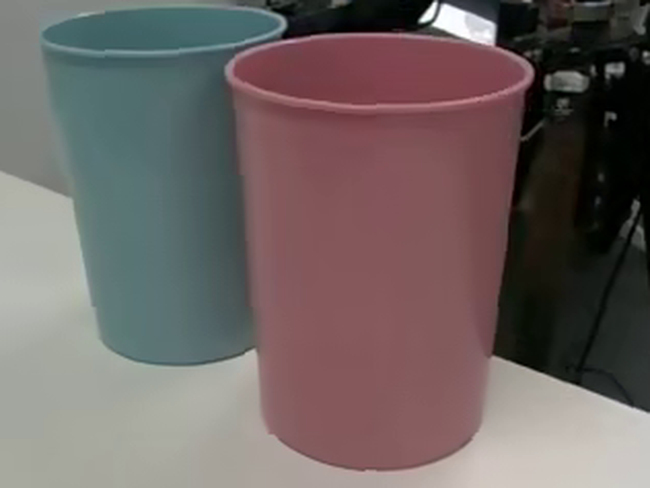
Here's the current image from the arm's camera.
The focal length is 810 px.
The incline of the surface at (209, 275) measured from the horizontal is 89 deg.
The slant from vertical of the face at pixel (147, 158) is 2 deg.
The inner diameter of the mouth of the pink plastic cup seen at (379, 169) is 6 inches.
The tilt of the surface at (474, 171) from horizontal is 85 deg.
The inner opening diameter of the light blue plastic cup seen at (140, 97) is 6 inches.
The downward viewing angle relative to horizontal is 26 deg.
